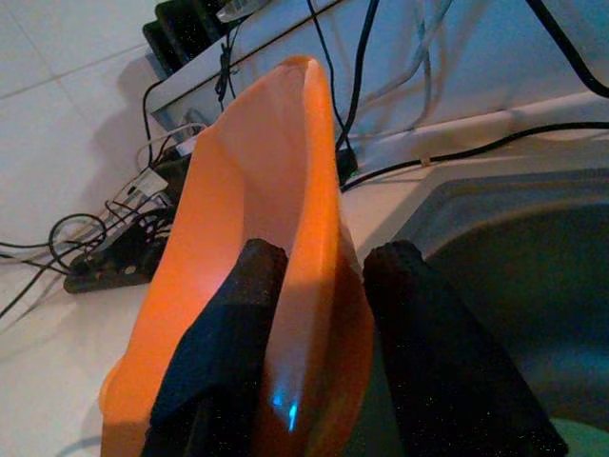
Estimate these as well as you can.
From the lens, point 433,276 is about 8 centimeters away.
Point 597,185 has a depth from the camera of 28 centimeters.
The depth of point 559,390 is 32 centimeters.
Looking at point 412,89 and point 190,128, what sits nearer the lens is point 412,89.
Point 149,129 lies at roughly 80 centimeters from the camera.
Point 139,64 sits 78 centimeters from the camera.
